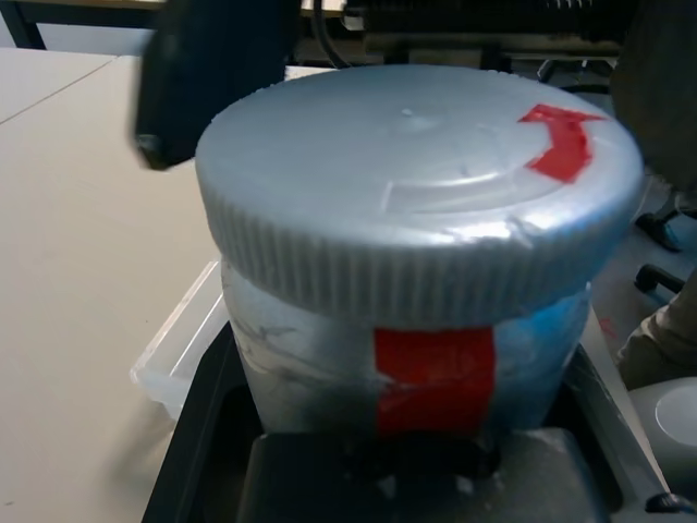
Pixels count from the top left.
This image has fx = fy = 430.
(1) How far off is pixel (163, 421) from whoever took this picture? Report lengths in inches.
Solution: 9.5
(2) For pixel (542, 232) and pixel (319, 116), whose distance to the camera is larger?
Solution: pixel (319, 116)
(3) what is distance of pixel (242, 120) to the camera
Report lengths in inches.
Solution: 2.7
(4) How far is pixel (239, 430) from where the picture was taken? Report lengths in inches.
Solution: 3.3
(5) depth of pixel (241, 304)
Report lengths in inches.
Solution: 2.6
(6) Please compute the straight-line distance between pixel (241, 304) and pixel (542, 232). Report lengths in inches.
Solution: 1.7
